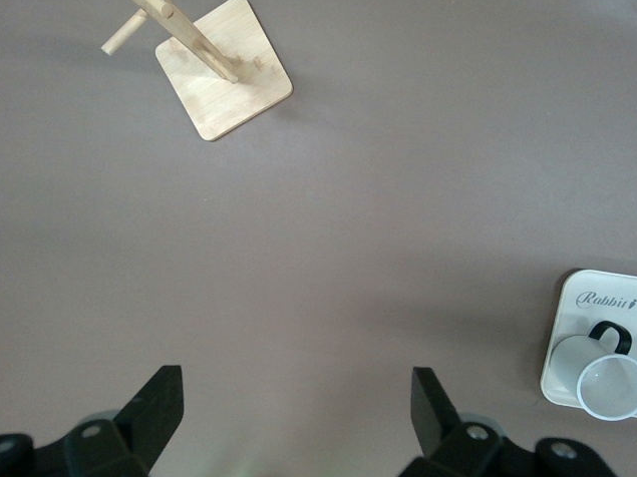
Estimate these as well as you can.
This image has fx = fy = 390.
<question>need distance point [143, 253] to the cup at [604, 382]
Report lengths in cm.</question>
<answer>Roughly 73.6 cm in a straight line.</answer>
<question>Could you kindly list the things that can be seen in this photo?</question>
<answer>In view are a wooden stand with pegs, a white mug with a black handle, a white tray with writing on it, and two black gripper fingers, all over a plain grey surface.</answer>
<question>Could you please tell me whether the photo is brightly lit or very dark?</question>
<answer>The photo is fairly evenly lit, with soft shadows, and is not very dark.</answer>
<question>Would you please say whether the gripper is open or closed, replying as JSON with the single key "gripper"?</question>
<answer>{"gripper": "open"}</answer>
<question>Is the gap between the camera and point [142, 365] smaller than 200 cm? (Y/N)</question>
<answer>Y</answer>
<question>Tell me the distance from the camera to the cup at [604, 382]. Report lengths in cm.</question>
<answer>56.2 cm.</answer>
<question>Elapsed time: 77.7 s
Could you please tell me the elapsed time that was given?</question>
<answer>The elapsed time given is 77.7 s.</answer>
